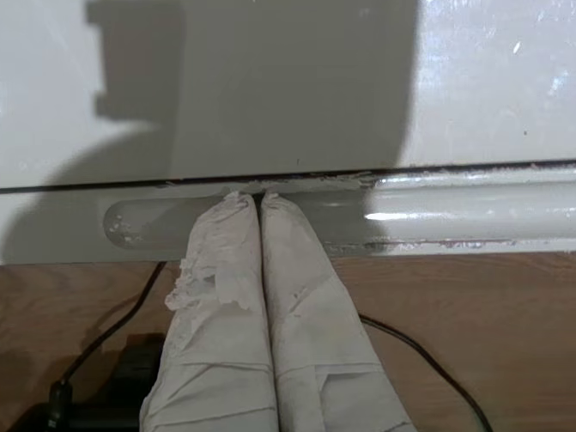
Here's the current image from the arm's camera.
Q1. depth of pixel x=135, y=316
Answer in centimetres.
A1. 79.5 centimetres

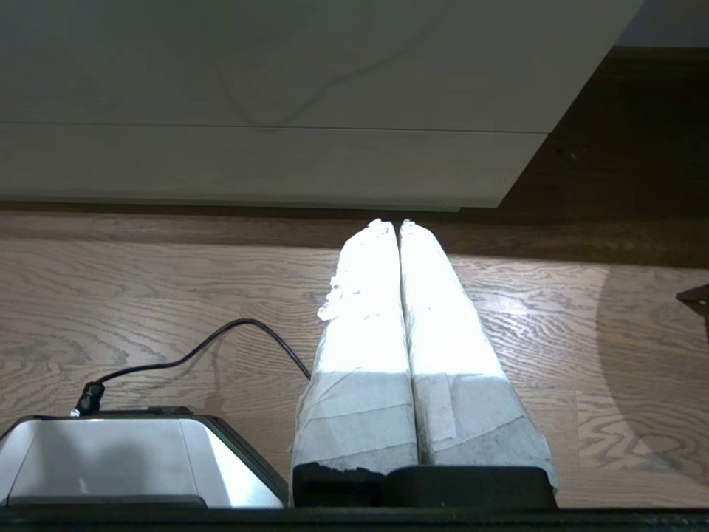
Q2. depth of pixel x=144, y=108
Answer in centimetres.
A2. 55.4 centimetres

